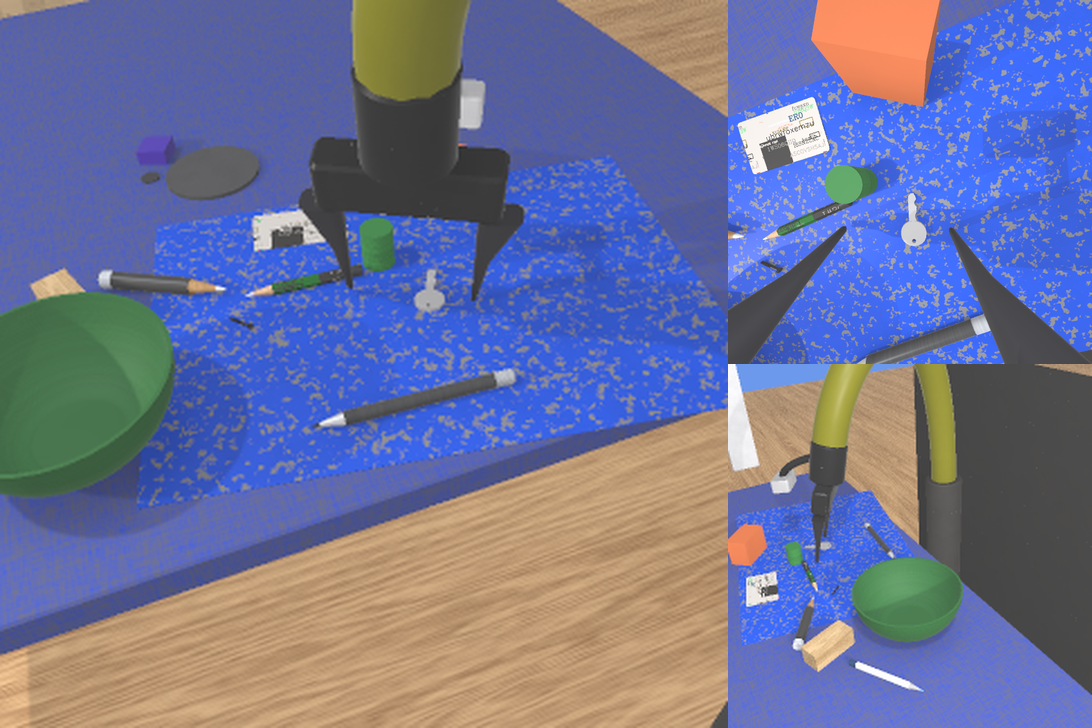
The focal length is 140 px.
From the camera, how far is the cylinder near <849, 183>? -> around 96mm
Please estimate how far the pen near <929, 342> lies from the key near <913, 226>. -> around 110mm
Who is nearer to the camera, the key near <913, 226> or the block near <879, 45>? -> the block
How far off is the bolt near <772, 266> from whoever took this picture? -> around 139mm
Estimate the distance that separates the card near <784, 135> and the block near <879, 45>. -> around 127mm
